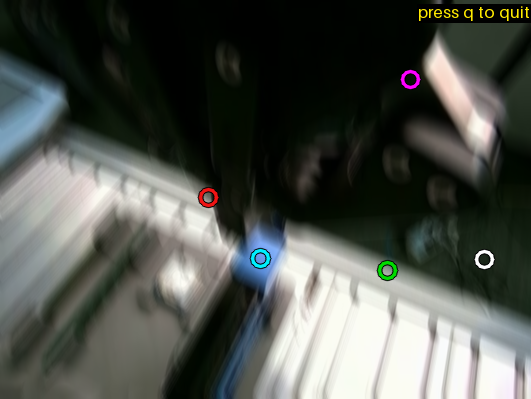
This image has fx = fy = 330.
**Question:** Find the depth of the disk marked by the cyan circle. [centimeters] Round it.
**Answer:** 17 centimeters.

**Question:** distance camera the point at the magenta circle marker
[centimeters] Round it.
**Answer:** The camera is 7 centimeters from the point at the magenta circle marker.

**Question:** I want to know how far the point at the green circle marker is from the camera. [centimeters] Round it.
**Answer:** The point at the green circle marker sits about 34 centimeters away.

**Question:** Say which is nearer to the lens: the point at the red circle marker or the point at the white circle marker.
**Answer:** I'd say the point at the red circle marker.

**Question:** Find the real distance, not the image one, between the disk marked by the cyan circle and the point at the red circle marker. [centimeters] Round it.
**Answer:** They're about 22 centimeters apart.

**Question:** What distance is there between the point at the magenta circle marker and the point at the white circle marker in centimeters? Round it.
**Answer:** My estimate is 145 centimeters.

